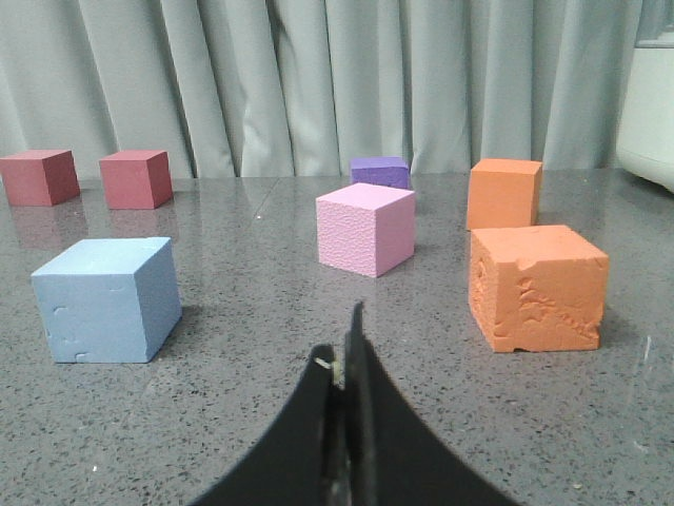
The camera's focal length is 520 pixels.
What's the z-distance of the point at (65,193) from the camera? Roughly 0.677 m
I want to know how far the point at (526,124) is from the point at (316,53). Roughly 0.306 m
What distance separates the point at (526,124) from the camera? Roughly 0.726 m
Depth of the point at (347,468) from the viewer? Roughly 0.098 m
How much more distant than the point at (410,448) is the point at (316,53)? Roughly 0.633 m
